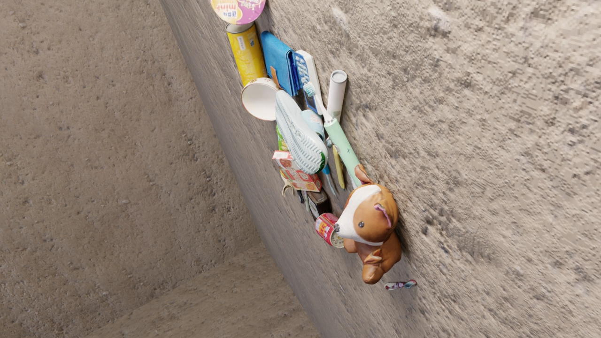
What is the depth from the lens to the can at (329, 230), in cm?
109.2
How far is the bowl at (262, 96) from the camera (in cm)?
105.4
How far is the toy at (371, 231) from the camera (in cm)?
76.4
